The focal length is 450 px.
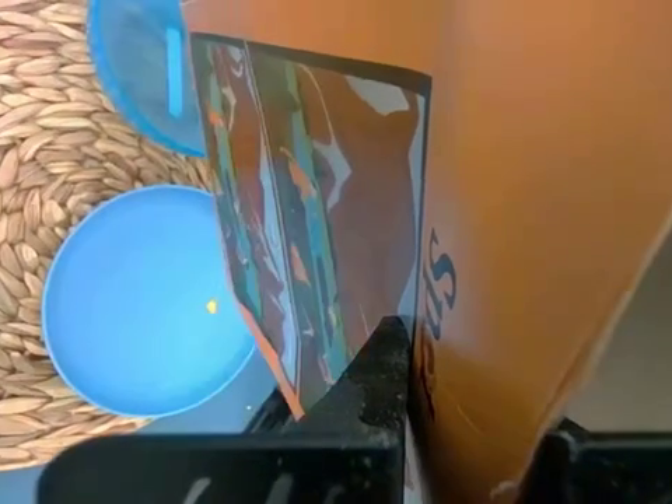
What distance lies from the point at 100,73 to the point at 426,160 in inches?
13.72

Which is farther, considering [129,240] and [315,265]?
[129,240]

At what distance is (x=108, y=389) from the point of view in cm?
36.4

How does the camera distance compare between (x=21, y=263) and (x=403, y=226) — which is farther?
(x=21, y=263)

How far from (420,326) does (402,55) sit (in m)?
0.052

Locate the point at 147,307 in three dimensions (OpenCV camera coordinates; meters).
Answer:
(-0.161, 0.048, 0.402)

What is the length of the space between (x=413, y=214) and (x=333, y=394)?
0.043 m

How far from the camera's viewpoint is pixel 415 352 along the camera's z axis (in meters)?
0.086

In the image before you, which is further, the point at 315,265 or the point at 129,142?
the point at 129,142

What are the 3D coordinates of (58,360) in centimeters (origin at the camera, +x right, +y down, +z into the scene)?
(-19.6, 7.7, 33.4)

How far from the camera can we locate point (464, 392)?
6.6cm

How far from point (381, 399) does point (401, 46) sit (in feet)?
0.210

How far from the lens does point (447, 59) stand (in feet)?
0.224

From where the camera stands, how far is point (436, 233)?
7.8 cm

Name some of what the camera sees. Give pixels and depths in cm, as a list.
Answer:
- plate [143, 303]: 39.9 cm
- bowl [136, 70]: 38.3 cm

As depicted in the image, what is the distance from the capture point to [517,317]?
61 millimetres

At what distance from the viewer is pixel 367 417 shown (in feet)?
0.193

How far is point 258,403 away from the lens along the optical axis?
0.516m
